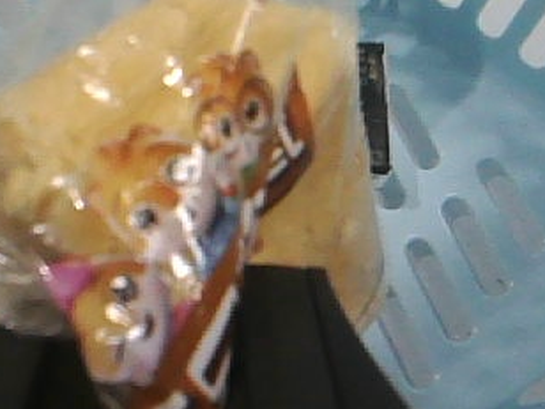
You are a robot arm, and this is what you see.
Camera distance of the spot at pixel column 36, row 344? ~93 millimeters
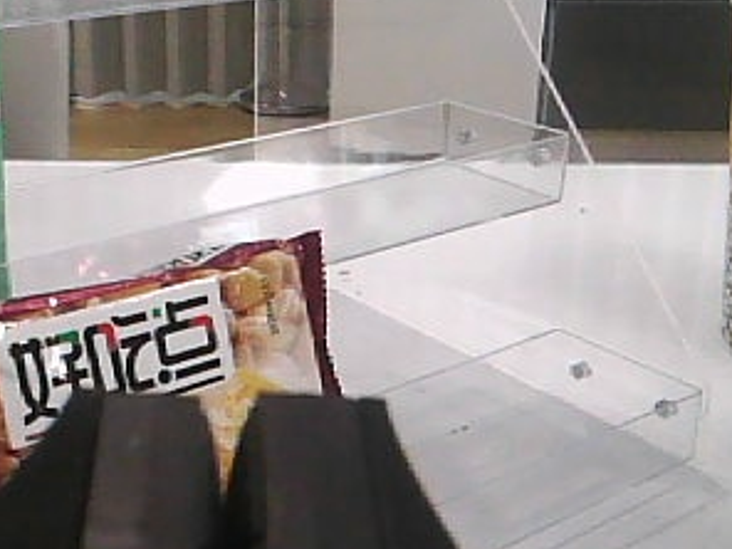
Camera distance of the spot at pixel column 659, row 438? ~549 millimeters
